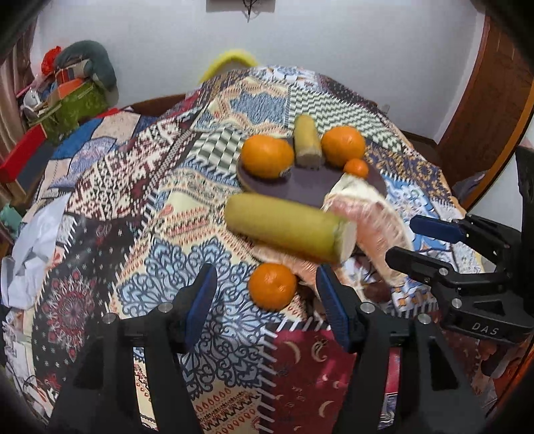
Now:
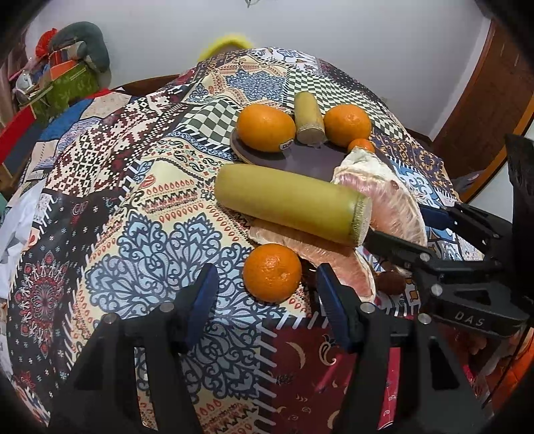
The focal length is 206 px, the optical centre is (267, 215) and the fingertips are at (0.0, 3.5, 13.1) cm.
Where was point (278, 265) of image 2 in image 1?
[276, 279]
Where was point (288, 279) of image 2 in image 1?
[285, 291]
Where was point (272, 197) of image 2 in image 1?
[271, 223]
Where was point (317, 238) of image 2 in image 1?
[308, 256]
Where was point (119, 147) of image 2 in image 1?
[137, 175]
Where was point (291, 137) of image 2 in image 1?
[290, 164]
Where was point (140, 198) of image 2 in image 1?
[161, 225]
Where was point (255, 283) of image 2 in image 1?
[258, 294]
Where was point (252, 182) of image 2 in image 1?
[255, 211]
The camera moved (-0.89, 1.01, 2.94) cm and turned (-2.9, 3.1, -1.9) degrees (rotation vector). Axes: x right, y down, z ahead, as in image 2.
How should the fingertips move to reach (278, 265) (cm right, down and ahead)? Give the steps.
Same point in image 1: (276, 279)
Lens distortion: small
Corrected for the turn = (276, 279) rotated by (2.9, -3.1, 1.9) degrees = (263, 268)
Shift in x = 263 - 278 = -15 px
Pixels from centre = 263 - 267 = -4 px
Depth = (focal length · move right - pixels from centre · move ahead) / shift = (206 · (-0.89) - (-4) · 2.94) / (-15) = (-183.34 - (-11.76)) / (-15) = -171.58 / (-15) = 11.4 cm
Right of the camera = (x - centre x) · depth / focal length = (278 - 267) · 11.4 / 206 = 0.6 cm
Down from the camera = (y - centre y) · depth / focal length = (265 - 215) · 11.4 / 206 = 2.8 cm
From the fingertips = (right, down, depth) - fingertips = (0.6, 2.8, 11.4) - (0.0, 3.5, 13.1) = (0.6, -0.7, -1.7) cm
If I closed now, would that point be between the fingertips? maybe
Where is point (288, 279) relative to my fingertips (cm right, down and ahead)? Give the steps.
Same point in image 1: (285, 291)
Lens distortion: small
Corrected for the turn = (285, 291) rotated by (2.9, -3.1, 1.9) degrees = (271, 280)
Shift in x = 271 - 288 = -17 px
Pixels from centre = 271 - 267 = 4 px
Depth = (focal length · move right - pixels from centre · move ahead) / shift = (206 · (-0.89) - 4 · 2.94) / (-17) = (-183.34 - 11.76) / (-17) = -195.1 / (-17) = 11.5 cm
Right of the camera = (x - centre x) · depth / focal length = (288 - 267) · 11.5 / 206 = 1.2 cm
Down from the camera = (y - centre y) · depth / focal length = (279 - 215) · 11.5 / 206 = 3.6 cm
From the fingertips = (right, down, depth) - fingertips = (1.2, 3.6, 11.5) - (0.0, 3.5, 13.1) = (1.2, 0.1, -1.6) cm
If I closed now, would that point be between the fingertips? yes
